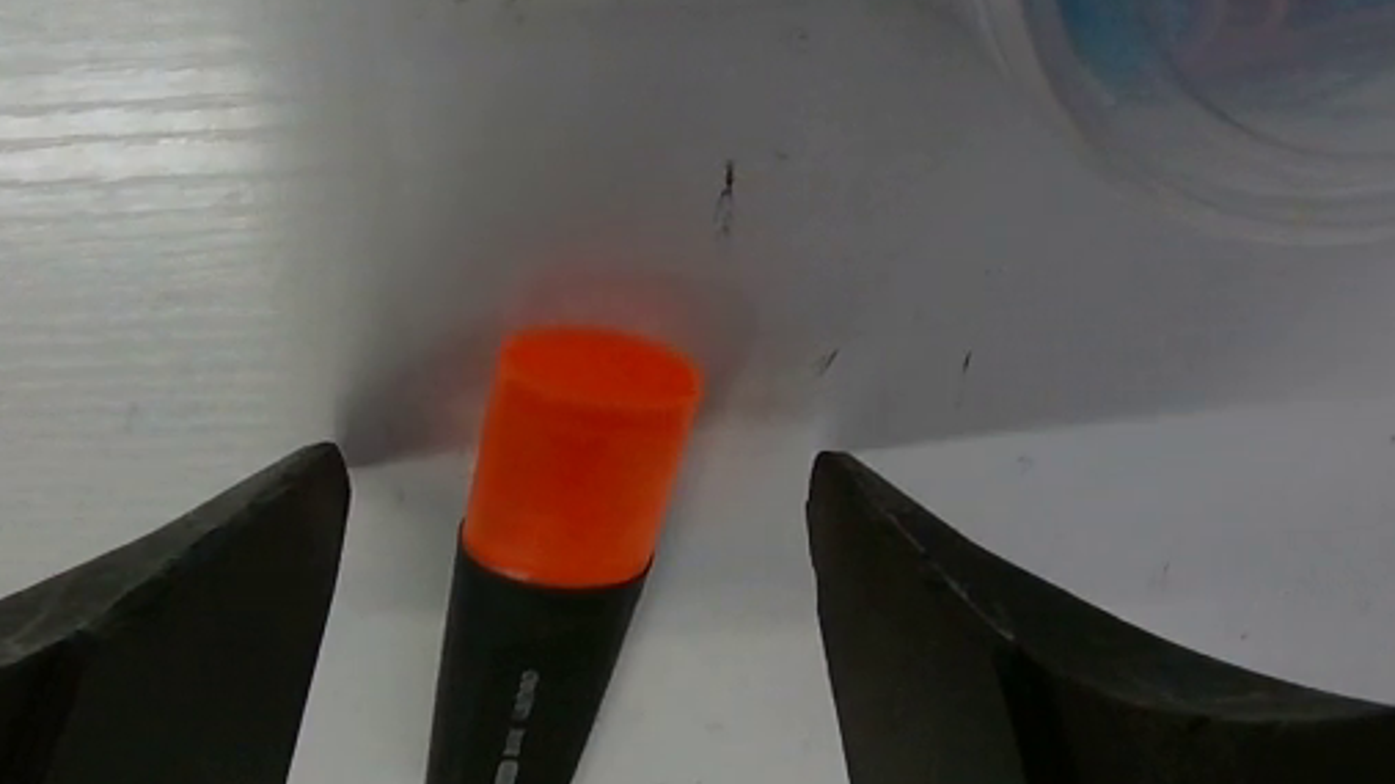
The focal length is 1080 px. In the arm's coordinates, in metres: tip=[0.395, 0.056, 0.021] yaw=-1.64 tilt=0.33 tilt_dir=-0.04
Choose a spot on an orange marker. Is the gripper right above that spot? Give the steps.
Orange marker: pixel (592, 403)
Spot straight below the gripper: (571, 475)
Error right in the image ≈ 0.004 m
Error up in the image ≈ 0.016 m
Image right, in the arm's axes = (cos(yaw), sin(yaw)) = (cos(-1.64), sin(-1.64)) = (-0.069, -0.998)
Image up, in the arm's axes = (-sin(yaw), cos(yaw)) = (0.998, -0.069)
Move = error right × image right + error up × image up = 0.004 × (-0.069, -0.998) + 0.016 × (0.998, -0.069) = (0.016, -0.005) m
Target = tip + move = (0.395, 0.056) + (0.016, -0.005) = (0.411, 0.051) m
Distance to move = √(0.016² + (-0.005)²) = 0.017 m
Lined up (within 0.02 m)? 0.017 < 0.02, so yes
